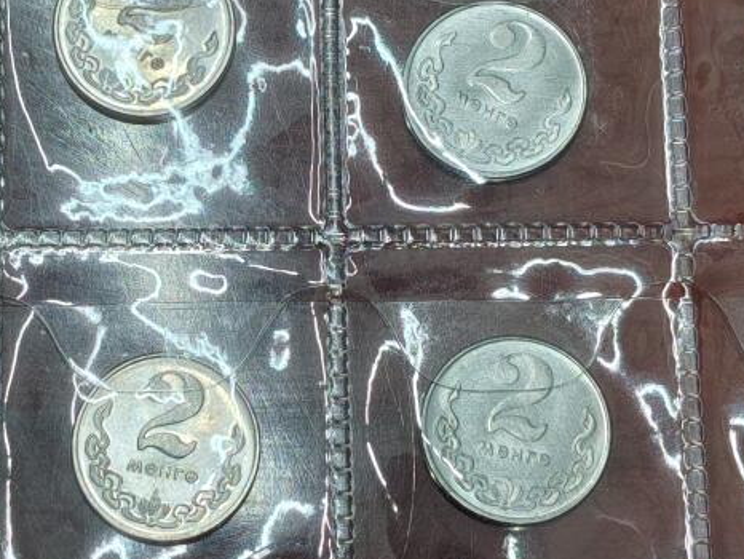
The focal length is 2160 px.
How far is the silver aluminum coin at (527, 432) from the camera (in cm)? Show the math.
Edges: (420, 429), (610, 429)
Physical span ~ 2.0 cm
Apparent span = 610 - 420 = 190 px
Distance = focal length * physical span / apparent span = 2160 * 2.0 / 190 = 22.7 cm
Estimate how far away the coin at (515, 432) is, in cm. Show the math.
Edges: (420, 432), (610, 432)
Physical span ~ 2.0 cm
Apparent span = 610 - 420 = 190 px
Distance = focal length * physical span / apparent span = 2160 * 2.0 / 190 = 22.7 cm
